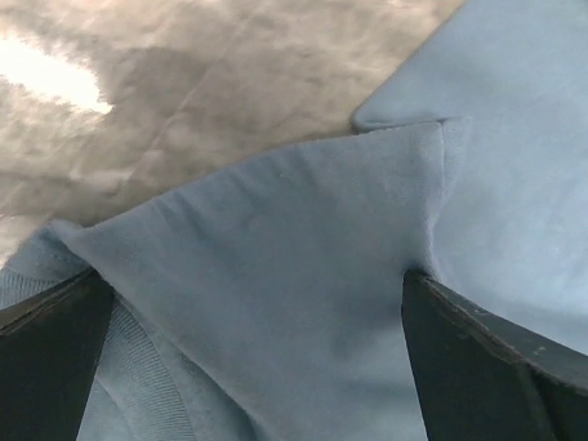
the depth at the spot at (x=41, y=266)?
142 mm
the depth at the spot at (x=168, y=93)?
144 mm
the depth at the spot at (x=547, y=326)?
201 mm
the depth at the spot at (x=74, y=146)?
141 mm
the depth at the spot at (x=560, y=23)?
171 mm
